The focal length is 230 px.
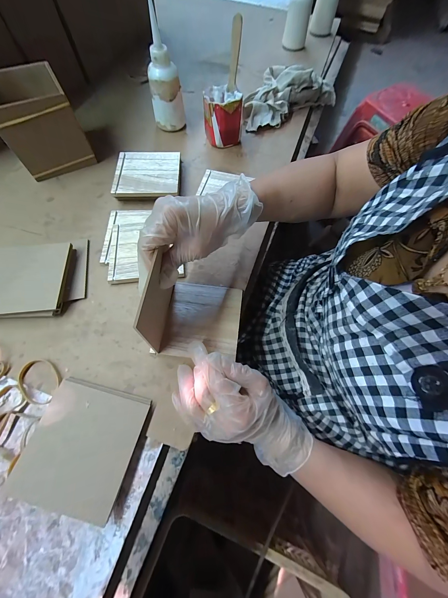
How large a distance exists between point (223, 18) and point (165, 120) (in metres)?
0.712

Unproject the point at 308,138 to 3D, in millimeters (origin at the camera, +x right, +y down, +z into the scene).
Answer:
(184, -351, 499)

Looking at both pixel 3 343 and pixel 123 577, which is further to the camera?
pixel 3 343

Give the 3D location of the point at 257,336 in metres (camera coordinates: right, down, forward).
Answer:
(0.055, 0.061, 0.376)

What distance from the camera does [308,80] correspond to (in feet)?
1.522

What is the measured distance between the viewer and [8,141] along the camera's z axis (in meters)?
0.347

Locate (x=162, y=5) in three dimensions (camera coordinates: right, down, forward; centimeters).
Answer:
(-18.3, -87.5, 68.0)

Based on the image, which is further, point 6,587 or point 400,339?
point 6,587

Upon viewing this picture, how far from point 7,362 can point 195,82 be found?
27.38 inches

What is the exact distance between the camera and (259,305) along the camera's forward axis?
15.73 inches

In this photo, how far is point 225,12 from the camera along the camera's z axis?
797mm

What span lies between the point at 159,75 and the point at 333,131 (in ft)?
6.228

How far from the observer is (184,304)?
0.317m

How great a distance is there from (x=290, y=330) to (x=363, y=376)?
145mm

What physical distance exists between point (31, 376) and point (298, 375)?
343 millimetres

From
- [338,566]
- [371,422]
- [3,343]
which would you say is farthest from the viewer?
[338,566]

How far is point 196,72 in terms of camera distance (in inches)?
22.82

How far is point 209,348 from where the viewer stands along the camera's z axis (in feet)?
0.955

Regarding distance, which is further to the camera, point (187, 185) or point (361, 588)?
point (361, 588)

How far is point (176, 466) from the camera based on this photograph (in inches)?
10.06

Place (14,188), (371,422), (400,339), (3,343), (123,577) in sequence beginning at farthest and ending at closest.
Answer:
(14,188)
(3,343)
(123,577)
(371,422)
(400,339)

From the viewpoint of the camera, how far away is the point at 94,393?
262 millimetres

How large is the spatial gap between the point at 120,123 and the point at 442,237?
60.1 cm
